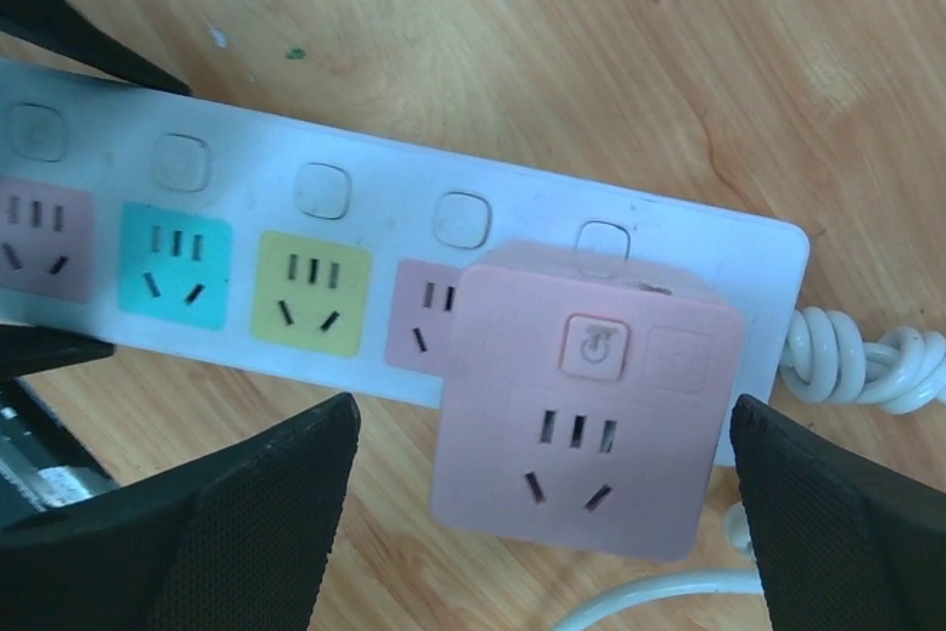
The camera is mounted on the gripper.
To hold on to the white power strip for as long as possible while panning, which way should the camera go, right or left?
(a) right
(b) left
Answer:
(b) left
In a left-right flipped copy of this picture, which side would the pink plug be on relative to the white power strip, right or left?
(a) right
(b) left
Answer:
(b) left
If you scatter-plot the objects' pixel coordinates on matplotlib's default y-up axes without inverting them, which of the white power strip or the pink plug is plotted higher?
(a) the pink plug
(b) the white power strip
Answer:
(a) the pink plug
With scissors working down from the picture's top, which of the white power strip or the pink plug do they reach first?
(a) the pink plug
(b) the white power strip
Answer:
(b) the white power strip
